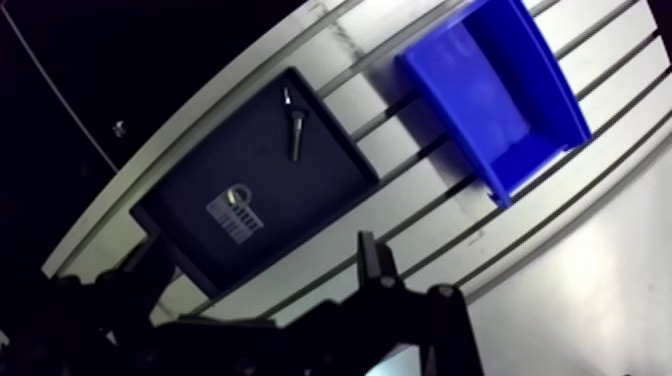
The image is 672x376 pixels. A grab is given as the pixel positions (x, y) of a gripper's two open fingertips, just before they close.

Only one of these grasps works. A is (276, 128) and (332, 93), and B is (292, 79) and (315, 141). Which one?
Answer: A

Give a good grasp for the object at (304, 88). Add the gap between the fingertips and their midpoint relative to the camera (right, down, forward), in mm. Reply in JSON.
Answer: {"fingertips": [[280, 167], [350, 115]], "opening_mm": 77, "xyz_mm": [-15, -50, 334]}

